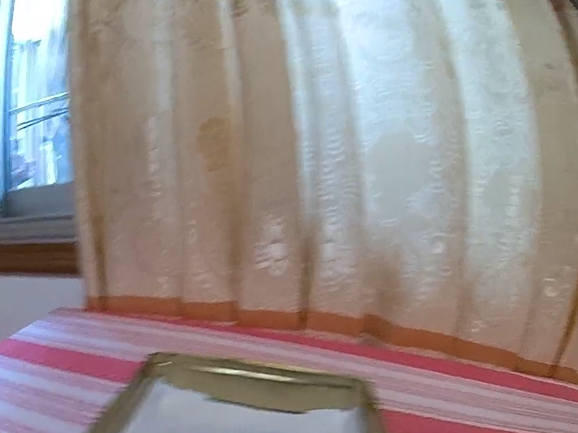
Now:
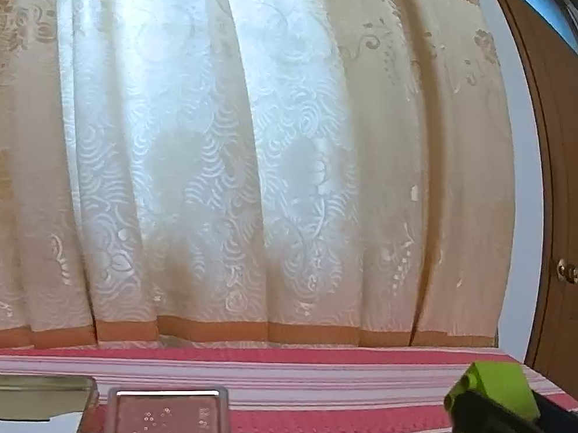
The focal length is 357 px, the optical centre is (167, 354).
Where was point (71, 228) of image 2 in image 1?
[299, 213]
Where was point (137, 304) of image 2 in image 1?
[352, 300]
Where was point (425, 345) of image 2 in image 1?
[560, 380]
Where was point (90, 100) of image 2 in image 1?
[332, 89]
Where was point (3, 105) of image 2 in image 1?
[225, 70]
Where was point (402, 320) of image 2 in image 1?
[548, 353]
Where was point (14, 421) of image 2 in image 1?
[267, 410]
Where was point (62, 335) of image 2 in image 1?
[270, 318]
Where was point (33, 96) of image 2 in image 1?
[265, 69]
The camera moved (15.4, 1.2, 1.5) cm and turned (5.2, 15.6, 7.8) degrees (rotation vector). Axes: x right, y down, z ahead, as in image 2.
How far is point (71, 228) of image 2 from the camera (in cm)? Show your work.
Same point in image 1: (299, 213)
Lens distortion: too large to triangulate
Depth ≈ 43.5 cm
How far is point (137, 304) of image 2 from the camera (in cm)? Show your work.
Same point in image 1: (352, 300)
Lens distortion: too large to triangulate
Depth ≈ 47.5 cm
